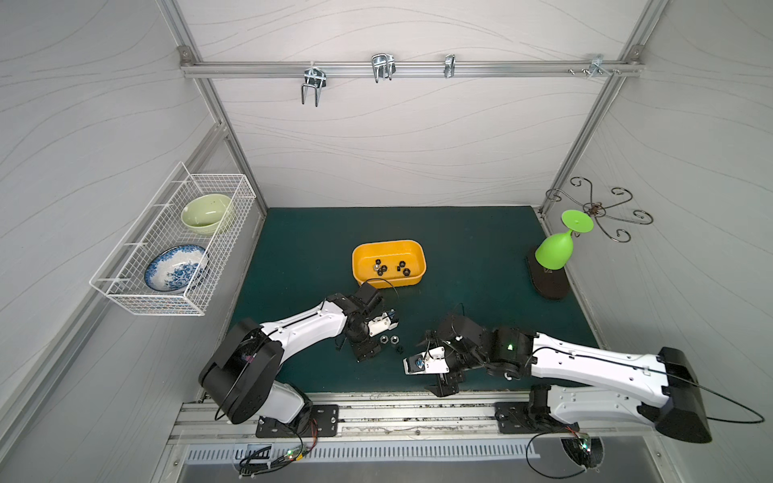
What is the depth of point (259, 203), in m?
1.200
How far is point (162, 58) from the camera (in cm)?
71.8
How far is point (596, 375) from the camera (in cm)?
46.2
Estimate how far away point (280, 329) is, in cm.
49.3
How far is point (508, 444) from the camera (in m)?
0.724
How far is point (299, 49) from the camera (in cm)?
79.6
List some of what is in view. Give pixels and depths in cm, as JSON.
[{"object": "blue white patterned bowl", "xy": [179, 268], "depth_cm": 65.6}, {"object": "aluminium top rail", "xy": [186, 68], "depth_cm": 77.8}, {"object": "metal bracket hook", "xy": [596, 66], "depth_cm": 78.0}, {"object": "metal clip hook", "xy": [384, 69], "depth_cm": 77.3}, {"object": "black cylinder stand", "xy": [553, 283], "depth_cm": 100.1}, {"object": "white wire basket", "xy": [171, 259], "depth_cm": 64.8}]
